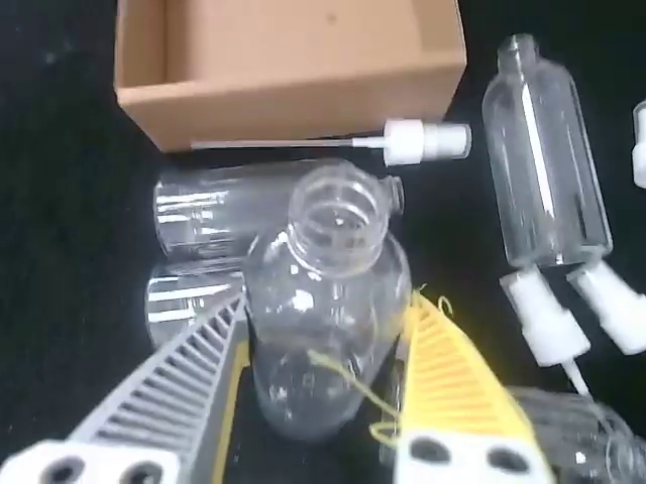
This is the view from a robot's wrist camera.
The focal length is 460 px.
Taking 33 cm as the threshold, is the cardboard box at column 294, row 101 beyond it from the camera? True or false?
false
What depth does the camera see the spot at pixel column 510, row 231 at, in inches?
8.3
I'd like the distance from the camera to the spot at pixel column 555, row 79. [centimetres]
20.1
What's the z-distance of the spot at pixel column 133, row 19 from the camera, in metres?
0.218
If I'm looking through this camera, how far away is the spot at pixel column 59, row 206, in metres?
0.257
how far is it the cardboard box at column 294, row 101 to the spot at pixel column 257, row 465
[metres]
0.165
